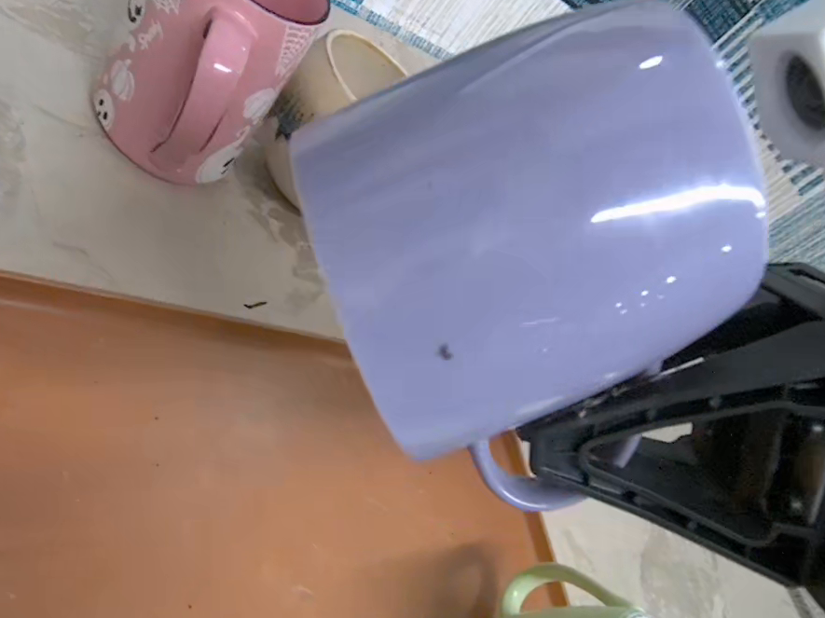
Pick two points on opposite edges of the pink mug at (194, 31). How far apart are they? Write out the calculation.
Real size: about 8.3 cm
Opposite edges: (127, 7), (295, 69)
Apparent size = sqrt((295 - 127)^2 + (69 - 7)^2) = 179 px
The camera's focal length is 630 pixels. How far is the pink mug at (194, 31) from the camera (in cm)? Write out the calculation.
Distance = focal length * real size / apparent size = 630 * 8.3 / 179 = 29.2 cm
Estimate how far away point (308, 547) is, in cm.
30.6
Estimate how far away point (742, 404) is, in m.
0.16
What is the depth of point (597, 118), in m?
0.12
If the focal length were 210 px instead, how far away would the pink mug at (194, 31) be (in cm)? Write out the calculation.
Distance = focal length * real size / apparent size = 210 * 8.3 / 179 = 9.7 cm
